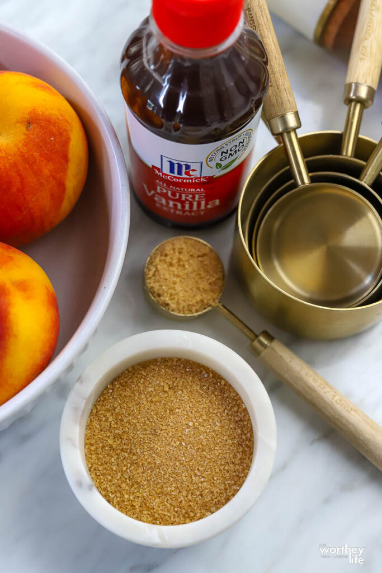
the white ceramic bowl at (118, 366) - width ... 10.6 centimetres.
width of the granulated brown sugar at (168, 441) ... 8.5 centimetres.
measured distance the white ceramic bowl at (118, 366) to the mccormick logo at (180, 167) ... 10.5 centimetres.
